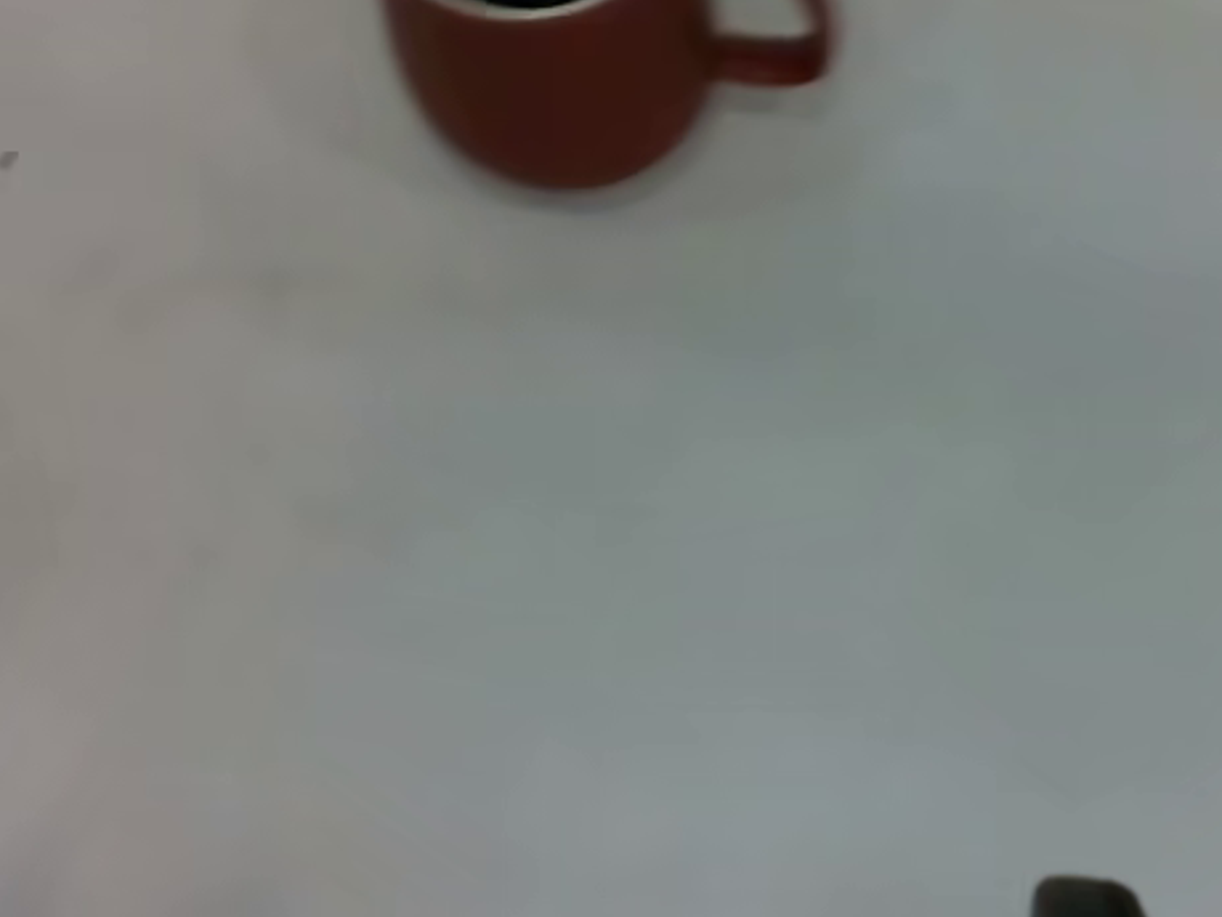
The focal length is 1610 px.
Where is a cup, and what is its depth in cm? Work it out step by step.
Pixel: (569, 94)
Edge pixels: (391, 42), (832, 42)
Size in the image = 832 - 391 = 441 px
True size ~ 13.0 cm
Depth = focal length * true size / size in the image = 1610 * 13.0 / 441 = 47.5 cm
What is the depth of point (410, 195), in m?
0.486
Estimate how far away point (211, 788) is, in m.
0.432
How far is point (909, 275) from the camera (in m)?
0.490
